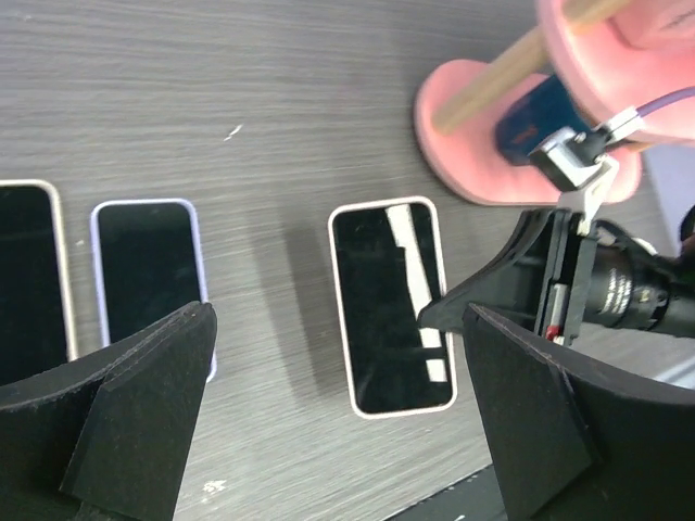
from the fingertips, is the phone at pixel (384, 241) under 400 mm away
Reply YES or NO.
YES

